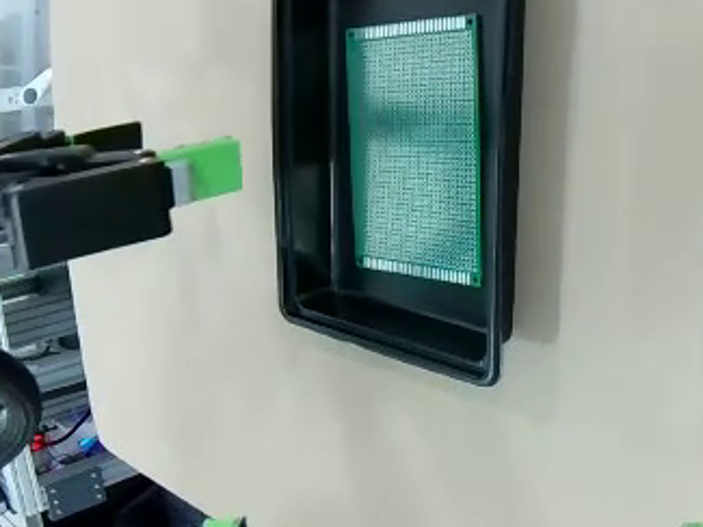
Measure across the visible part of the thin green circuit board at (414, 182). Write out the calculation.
Physical size ≈ 12.1 cm
Edge pixels: (411, 21), (417, 278)
Size in pixels = sqrt((417 - 411)^2 + (278 - 21)^2) = 257 px
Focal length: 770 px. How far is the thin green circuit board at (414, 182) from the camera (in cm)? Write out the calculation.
Depth = focal length * physical size / size in pixels = 770 * 12.1 / 257 = 36.3 cm
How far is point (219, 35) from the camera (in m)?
0.427
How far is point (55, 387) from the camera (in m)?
1.540
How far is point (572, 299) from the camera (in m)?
0.318
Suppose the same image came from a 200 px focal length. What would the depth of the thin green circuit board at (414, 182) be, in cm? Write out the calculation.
Depth = focal length * physical size / size in pixels = 200 * 12.1 / 257 = 9.4 cm
